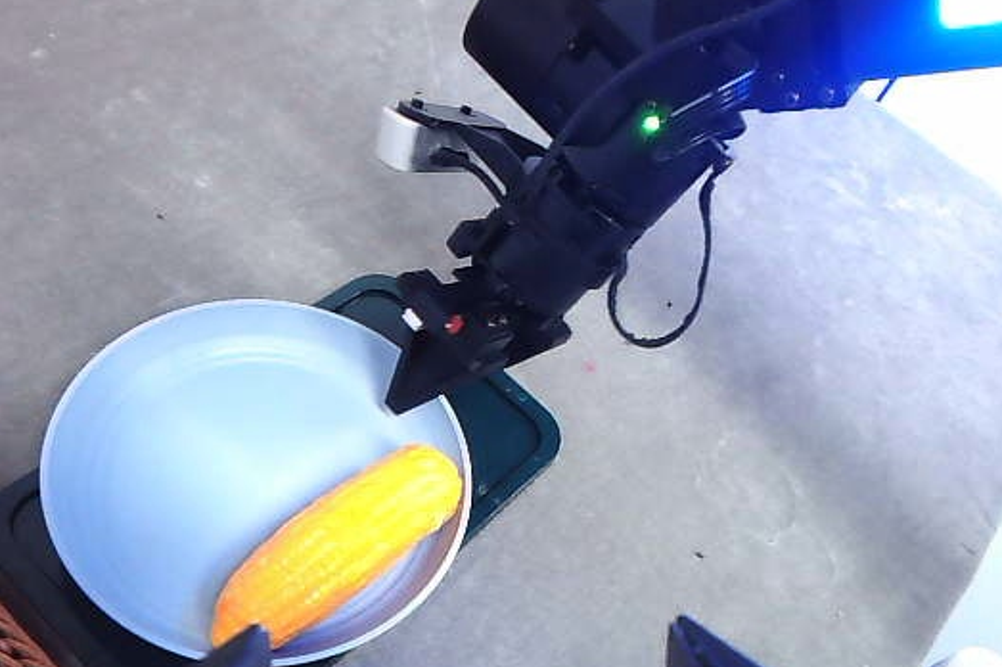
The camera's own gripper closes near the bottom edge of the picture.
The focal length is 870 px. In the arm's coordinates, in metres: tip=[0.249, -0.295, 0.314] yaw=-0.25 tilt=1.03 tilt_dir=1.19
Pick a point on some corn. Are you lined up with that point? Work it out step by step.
Corn: pixel (340, 545)
Going straight down, the gripper lands: below the picture
Error right in the picture ≈ -0.015 m
Error up in the picture ≈ 0.152 m
Picture right, in the arm's axes = (cos(yaw), sin(yaw)) = (cos(-0.25), sin(-0.25)) = (0.969, -0.247)
Picture up, in the arm's axes = (-sin(yaw), cos(yaw)) = (0.247, 0.969)
Move = error right * picture right + error up * picture up = -0.015 * (0.969, -0.247) + 0.152 * (0.247, 0.969) = (0.023, 0.151) m
New position = tip + move = (0.249, -0.295) + (0.023, 0.151) = (0.272, -0.144) m
Distance to move = sqrt(0.023^2 + 0.151^2) = 0.153 m
Lined up (within 0.02 m)? 0.153 >= 0.02, so no
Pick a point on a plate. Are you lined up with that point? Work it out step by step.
Plate: pixel (171, 455)
Going straight down, the gripper lands: below the picture
Error right in the picture ≈ -0.103 m
Error up in the picture ≈ 0.215 m
Picture right, in the arm's axes = (cos(yaw), sin(yaw)) = (cos(-0.25), sin(-0.25)) = (0.969, -0.247)
Picture up, in the arm's axes = (-sin(yaw), cos(yaw)) = (0.247, 0.969)
Move = error right * picture right + error up * picture up = -0.103 * (0.969, -0.247) + 0.215 * (0.247, 0.969) = (-0.047, 0.234) m
New position = tip + move = (0.249, -0.295) + (-0.047, 0.234) = (0.202, -0.061) m
Distance to move = sqrt((-0.047)^2 + 0.234^2) = 0.239 m
Lined up (within 0.02 m)? 0.239 >= 0.02, so no
